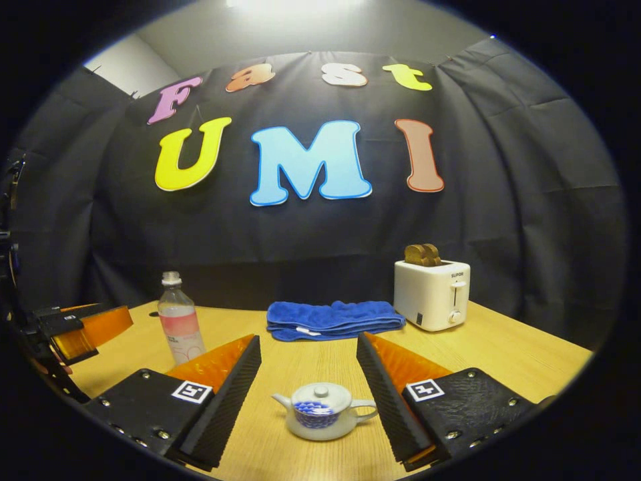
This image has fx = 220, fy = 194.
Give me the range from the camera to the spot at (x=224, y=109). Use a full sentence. From the lens, the spot at (x=224, y=109) is about 668 mm away.
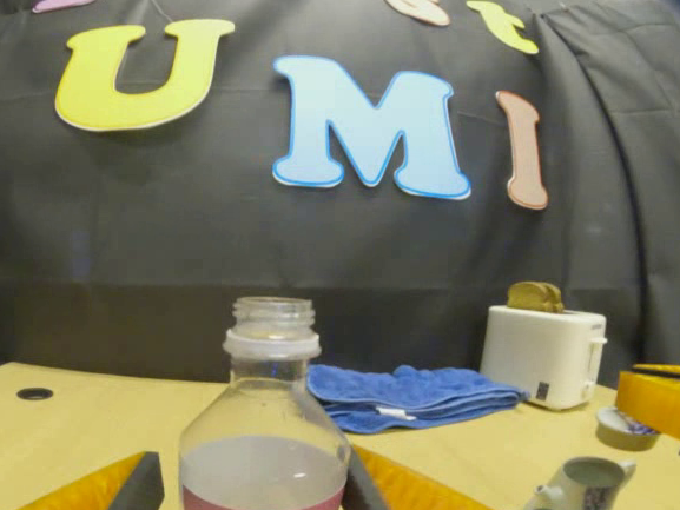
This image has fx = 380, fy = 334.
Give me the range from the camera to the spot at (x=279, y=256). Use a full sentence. From the lens, the spot at (x=279, y=256) is about 608 mm away.
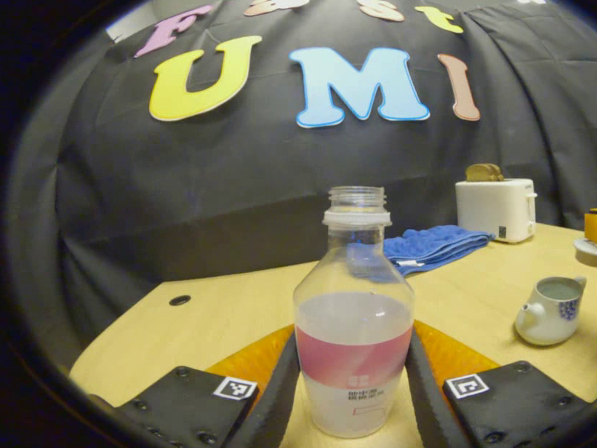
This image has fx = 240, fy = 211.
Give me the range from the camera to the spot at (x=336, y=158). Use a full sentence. From the lens, the spot at (x=336, y=158) is about 549 mm away.
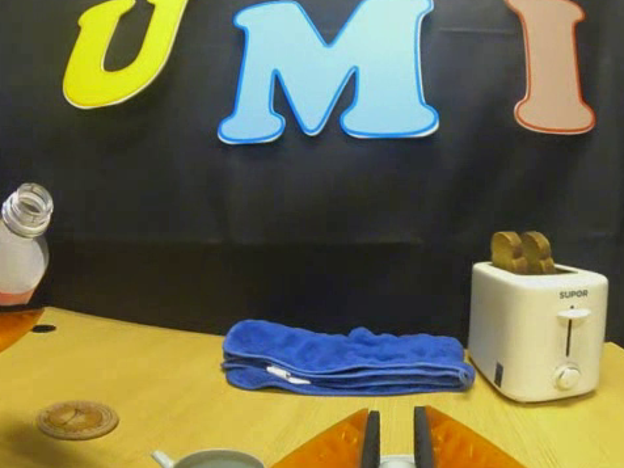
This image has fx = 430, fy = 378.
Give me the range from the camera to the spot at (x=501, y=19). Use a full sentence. From the lens, the spot at (x=501, y=19) is about 616 mm away.
